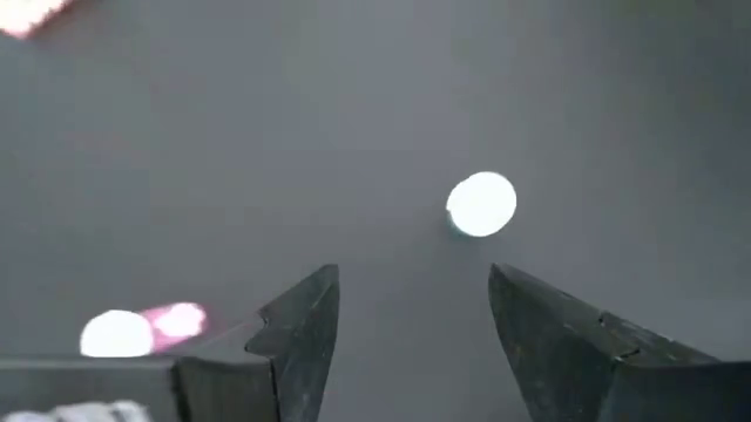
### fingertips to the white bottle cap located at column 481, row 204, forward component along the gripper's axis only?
6.9 centimeters ahead.

